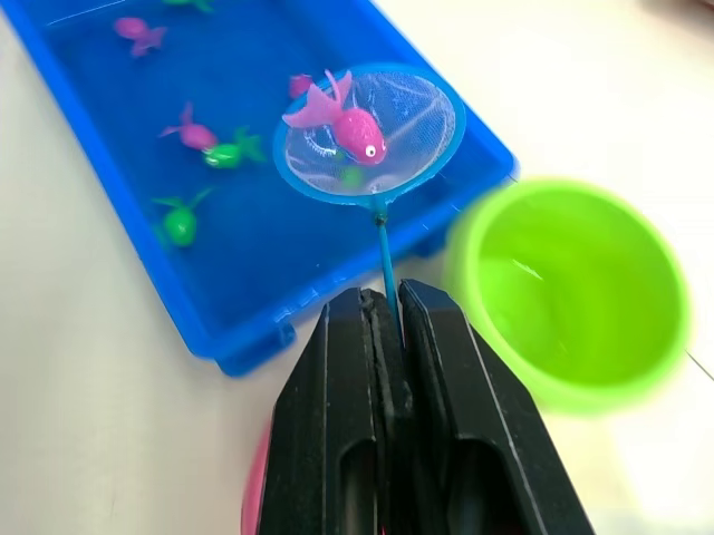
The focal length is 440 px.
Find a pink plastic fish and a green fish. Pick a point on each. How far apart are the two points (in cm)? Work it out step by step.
Pink plastic fish: at (132, 28), depth: about 31.8 cm
Green fish: at (227, 155), depth: about 28.0 cm
Difference across the image: about 13.3 cm
Depth difference = 31.8 - 28.0 = 3.8 cm
Straight-line distance = sqrt(difference across the image^2 + depth difference^2) = sqrt(13.3^2 + 3.8^2) = 13.8 cm
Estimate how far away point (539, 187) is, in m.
0.21
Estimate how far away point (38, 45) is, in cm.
26.4
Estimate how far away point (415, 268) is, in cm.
26.1
